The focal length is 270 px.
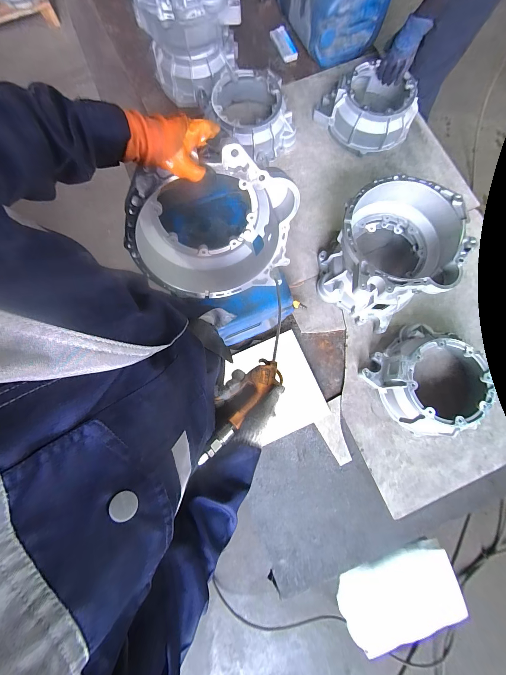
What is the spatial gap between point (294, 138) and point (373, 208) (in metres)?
0.460

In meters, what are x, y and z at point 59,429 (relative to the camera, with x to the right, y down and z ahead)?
(-0.107, 0.051, 0.148)

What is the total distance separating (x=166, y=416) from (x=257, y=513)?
28.80 inches

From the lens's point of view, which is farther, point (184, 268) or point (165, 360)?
point (184, 268)

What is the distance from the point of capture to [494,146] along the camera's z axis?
5.022 ft

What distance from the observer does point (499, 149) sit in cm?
151.1

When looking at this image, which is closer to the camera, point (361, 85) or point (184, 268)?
point (184, 268)

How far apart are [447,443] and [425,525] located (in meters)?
0.246

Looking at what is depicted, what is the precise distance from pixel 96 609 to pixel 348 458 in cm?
82.5

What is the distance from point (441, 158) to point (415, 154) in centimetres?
9.9

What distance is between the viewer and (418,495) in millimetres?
808

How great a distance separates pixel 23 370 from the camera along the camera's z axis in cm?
13.7

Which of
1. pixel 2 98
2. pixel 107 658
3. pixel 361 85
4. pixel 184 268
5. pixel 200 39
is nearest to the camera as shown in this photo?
pixel 107 658

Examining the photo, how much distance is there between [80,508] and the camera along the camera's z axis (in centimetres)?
14.6

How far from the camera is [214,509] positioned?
13.46 inches

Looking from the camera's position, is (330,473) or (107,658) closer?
(107,658)

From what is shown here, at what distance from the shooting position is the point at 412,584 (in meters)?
0.922

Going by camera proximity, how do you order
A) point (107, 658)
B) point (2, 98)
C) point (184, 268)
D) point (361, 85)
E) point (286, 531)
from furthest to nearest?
point (361, 85) > point (286, 531) > point (184, 268) > point (2, 98) > point (107, 658)

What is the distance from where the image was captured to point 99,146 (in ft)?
1.120

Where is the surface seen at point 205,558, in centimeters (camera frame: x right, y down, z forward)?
(-5.6, 25.9, 31.4)

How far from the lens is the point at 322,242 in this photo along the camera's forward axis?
0.972m

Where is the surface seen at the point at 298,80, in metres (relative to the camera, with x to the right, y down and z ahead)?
(0.186, -1.060, 1.104)

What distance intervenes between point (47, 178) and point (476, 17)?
54.23 inches
